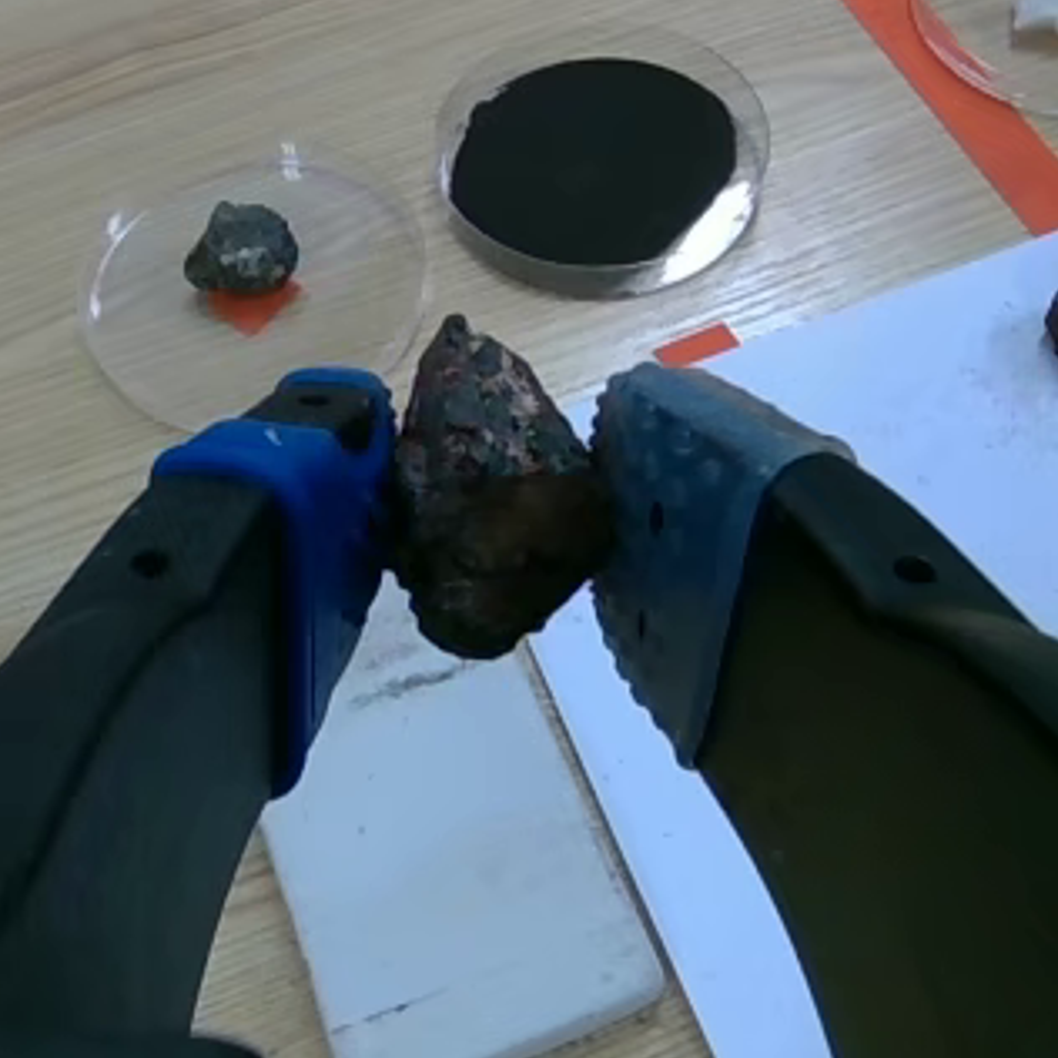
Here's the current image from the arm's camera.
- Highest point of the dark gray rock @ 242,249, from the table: 1.8 centimeters.
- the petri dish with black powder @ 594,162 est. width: 8.6 centimeters.
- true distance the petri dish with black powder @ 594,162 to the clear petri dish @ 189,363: 12.2 centimeters.
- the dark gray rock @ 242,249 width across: 2.6 centimeters.
